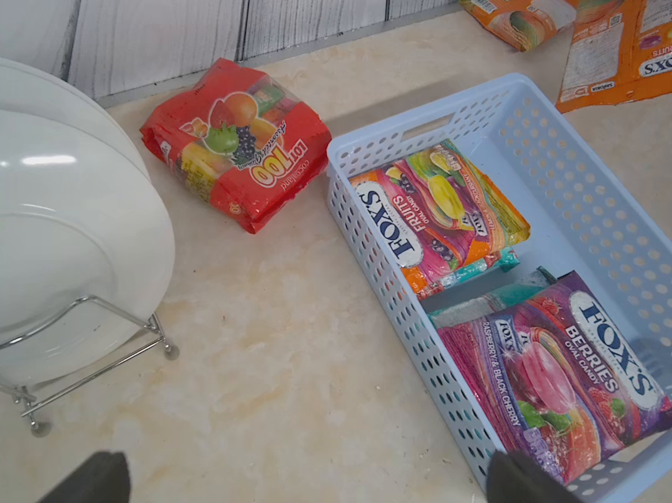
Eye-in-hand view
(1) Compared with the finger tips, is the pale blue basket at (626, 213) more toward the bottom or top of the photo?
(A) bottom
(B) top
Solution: (B)
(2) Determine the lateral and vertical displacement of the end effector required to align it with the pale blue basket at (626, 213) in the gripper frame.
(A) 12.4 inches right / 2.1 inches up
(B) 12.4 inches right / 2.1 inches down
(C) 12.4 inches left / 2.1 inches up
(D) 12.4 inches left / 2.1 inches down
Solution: (B)
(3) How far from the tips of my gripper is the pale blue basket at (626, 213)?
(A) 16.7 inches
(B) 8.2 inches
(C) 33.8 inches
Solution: (A)
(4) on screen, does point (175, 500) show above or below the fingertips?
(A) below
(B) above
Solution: (A)
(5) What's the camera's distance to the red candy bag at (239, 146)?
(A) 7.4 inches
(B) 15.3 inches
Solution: (B)
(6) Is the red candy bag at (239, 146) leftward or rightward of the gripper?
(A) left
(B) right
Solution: (A)
